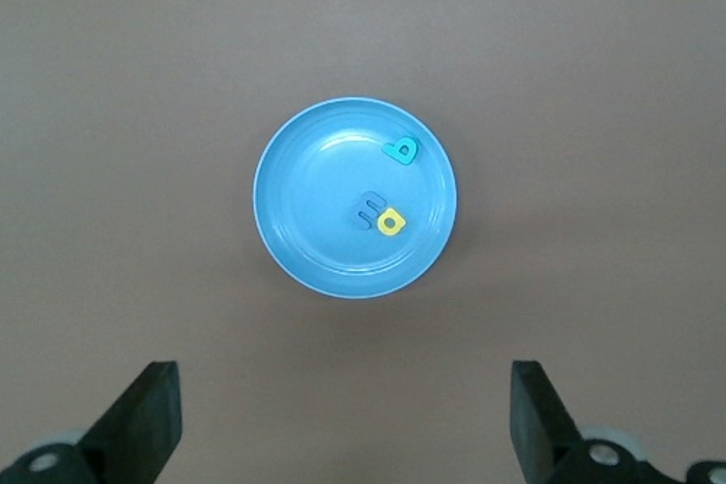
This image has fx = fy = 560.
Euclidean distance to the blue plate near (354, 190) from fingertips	401 millimeters
